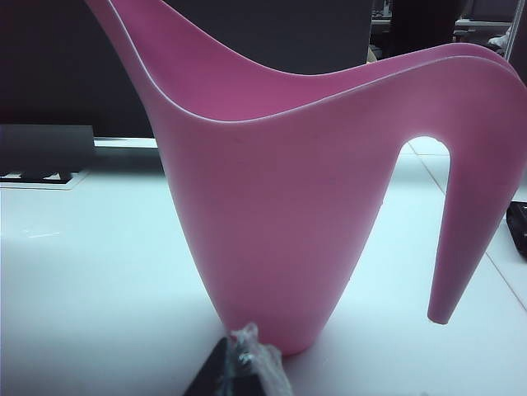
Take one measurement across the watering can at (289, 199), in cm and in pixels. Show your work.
Actual size ≈ 18.3 cm
Edge pixels: (269, 342), (307, 75)
Size in the image = √((307 − 269)² + (342 − 75)²) = 270 px
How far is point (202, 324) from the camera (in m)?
0.303
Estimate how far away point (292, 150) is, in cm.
16.1
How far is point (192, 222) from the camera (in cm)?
20.1
